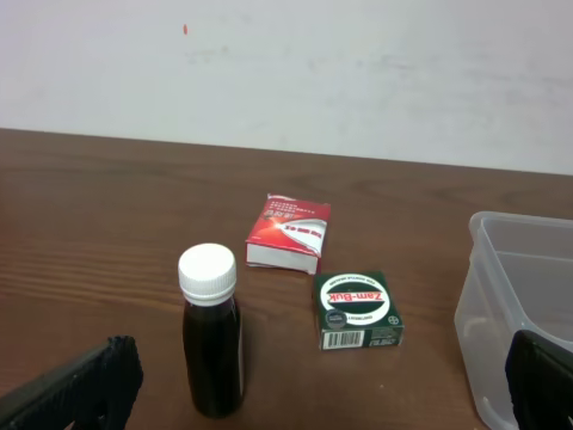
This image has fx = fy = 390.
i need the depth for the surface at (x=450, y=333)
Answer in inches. ~12.2 in
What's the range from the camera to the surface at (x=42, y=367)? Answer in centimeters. ~27.9 cm
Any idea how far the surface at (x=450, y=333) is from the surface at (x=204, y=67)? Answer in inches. ~18.8 in
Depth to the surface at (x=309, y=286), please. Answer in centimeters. ~35.6 cm
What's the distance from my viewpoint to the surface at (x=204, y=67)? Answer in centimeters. ~57.0 cm
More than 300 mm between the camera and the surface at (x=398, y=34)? Yep
